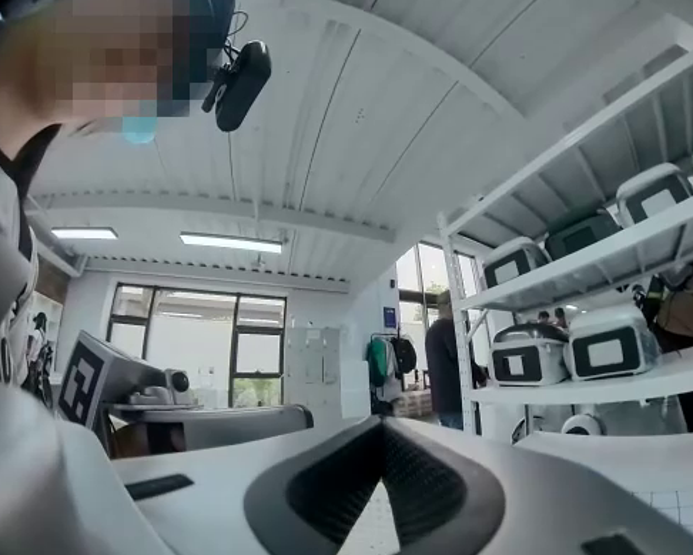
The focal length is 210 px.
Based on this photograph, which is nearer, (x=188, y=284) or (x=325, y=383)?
(x=325, y=383)

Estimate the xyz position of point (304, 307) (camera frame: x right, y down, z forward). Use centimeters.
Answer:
(-71.5, 49.4, 362.2)

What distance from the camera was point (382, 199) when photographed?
2.18m

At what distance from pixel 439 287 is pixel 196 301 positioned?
5.04 meters

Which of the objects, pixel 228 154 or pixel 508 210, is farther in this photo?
pixel 228 154

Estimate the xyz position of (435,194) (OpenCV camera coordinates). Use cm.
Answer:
(85.0, -84.1, 196.6)

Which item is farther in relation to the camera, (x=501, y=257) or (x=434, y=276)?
(x=434, y=276)

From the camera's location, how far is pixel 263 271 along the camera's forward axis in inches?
143.04

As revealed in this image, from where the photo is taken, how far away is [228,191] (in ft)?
6.71

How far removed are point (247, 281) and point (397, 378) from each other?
2904 millimetres

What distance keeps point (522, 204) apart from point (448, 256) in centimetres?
44.8

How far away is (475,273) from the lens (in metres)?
5.20

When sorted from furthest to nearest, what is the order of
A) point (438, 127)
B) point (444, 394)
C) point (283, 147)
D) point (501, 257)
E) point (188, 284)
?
1. point (188, 284)
2. point (283, 147)
3. point (438, 127)
4. point (444, 394)
5. point (501, 257)

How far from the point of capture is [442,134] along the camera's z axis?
4.796 feet

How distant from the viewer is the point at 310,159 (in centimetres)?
176.3

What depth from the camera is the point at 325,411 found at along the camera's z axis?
2.80 m

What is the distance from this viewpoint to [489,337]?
3.92 metres

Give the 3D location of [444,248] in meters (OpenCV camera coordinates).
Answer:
(0.501, -0.159, 1.044)

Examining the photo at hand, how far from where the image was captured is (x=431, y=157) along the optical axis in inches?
65.90

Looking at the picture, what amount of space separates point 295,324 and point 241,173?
7.655 ft

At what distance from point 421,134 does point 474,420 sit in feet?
6.30

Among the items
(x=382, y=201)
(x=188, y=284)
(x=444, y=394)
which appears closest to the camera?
(x=444, y=394)

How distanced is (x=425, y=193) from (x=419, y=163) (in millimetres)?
384
